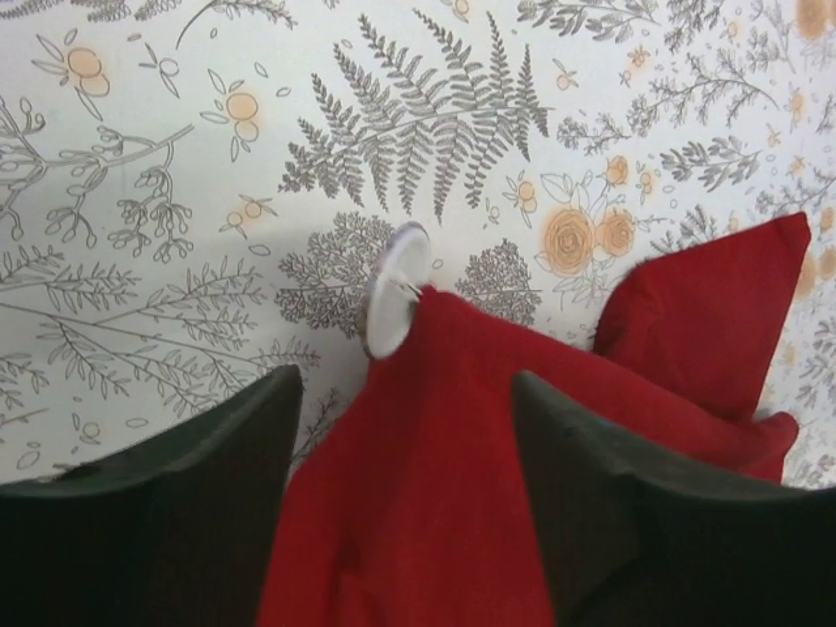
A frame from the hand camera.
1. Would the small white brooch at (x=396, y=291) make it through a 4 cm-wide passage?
Yes.
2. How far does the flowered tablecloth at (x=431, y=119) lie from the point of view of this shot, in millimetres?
256
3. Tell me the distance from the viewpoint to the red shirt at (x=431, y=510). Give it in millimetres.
239
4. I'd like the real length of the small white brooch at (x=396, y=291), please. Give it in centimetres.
7.0
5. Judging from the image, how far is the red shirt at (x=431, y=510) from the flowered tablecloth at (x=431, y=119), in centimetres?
19.0
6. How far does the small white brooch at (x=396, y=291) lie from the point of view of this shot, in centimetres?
24.5
